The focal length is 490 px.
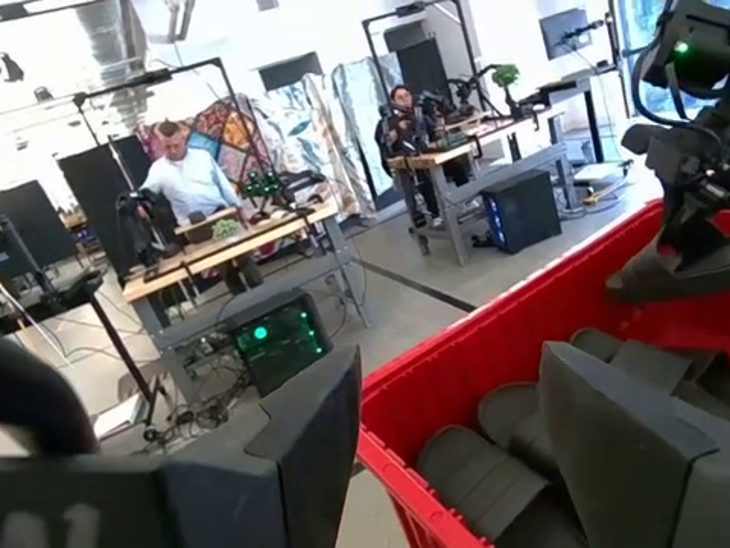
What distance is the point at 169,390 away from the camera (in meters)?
3.30

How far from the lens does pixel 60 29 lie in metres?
4.51

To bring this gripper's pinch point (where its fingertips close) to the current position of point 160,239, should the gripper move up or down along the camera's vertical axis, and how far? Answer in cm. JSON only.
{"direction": "up", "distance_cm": 23.2}

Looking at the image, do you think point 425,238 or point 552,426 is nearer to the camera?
point 552,426

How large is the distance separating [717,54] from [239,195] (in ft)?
11.05

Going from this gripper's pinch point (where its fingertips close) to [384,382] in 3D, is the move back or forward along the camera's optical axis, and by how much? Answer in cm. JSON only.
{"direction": "forward", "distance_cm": 37.7}

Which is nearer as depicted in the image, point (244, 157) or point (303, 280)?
point (303, 280)

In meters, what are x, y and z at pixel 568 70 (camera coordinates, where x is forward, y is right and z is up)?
(3.709, 1.582, 1.583)

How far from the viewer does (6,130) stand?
3.93 metres

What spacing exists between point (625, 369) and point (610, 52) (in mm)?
3934

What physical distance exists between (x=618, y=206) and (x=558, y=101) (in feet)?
3.01

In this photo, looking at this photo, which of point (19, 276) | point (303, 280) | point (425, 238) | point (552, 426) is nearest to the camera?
point (552, 426)

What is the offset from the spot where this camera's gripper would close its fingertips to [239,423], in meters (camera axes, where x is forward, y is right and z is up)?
(-0.039, -0.037, -0.001)

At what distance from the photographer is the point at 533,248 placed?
11.488 feet

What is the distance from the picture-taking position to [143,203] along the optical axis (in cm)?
319.1

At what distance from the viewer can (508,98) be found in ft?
11.36

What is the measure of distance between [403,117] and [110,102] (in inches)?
81.43

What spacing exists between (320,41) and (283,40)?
34.5 cm

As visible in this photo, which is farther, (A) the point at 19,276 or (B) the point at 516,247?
(B) the point at 516,247

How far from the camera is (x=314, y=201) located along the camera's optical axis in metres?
3.23

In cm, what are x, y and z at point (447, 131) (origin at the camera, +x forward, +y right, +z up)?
(357.8, 61.1, 104.2)

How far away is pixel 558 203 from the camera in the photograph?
3.72m

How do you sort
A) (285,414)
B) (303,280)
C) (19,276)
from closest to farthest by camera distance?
(285,414)
(19,276)
(303,280)

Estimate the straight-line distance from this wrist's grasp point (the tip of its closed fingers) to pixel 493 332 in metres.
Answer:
0.45

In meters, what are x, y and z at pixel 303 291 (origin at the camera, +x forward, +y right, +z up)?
(2.947, -0.356, -0.104)

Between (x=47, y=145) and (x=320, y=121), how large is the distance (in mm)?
2268

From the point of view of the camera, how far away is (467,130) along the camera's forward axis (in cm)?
357.0
